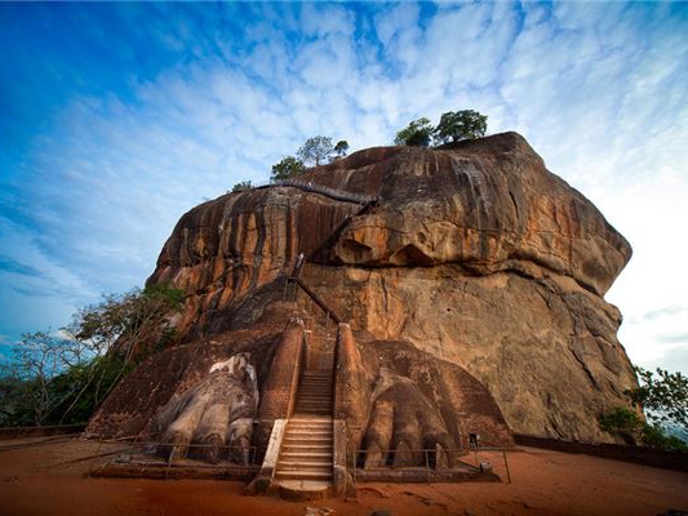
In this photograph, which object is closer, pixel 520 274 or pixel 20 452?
pixel 20 452

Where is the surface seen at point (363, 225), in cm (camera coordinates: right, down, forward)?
(126, -211, 2345)

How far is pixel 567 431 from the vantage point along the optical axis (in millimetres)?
19050

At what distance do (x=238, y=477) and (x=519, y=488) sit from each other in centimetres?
595

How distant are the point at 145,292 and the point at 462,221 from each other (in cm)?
2107

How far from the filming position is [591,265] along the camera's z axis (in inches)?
1061

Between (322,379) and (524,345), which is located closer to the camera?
(322,379)

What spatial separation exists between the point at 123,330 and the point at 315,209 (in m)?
14.2

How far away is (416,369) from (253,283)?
16026mm

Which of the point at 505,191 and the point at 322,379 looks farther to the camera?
the point at 505,191

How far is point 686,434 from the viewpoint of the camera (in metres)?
13.4

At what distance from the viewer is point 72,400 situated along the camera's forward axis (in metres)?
19.0

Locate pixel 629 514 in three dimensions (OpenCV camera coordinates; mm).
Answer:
(5169, 4635, 6558)

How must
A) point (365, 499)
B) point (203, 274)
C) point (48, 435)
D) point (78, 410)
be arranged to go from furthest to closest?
1. point (203, 274)
2. point (78, 410)
3. point (48, 435)
4. point (365, 499)

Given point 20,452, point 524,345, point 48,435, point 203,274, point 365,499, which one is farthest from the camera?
point 203,274

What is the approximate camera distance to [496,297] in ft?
80.1

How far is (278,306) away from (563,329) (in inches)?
740

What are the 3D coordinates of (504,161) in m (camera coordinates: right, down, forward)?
(11.84, -7.11, 26.93)

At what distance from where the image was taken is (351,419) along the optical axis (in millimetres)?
9101

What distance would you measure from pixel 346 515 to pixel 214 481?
10.5ft

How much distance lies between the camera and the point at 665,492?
8498 mm

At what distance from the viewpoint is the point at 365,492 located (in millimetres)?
7014

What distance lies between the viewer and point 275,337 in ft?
39.0
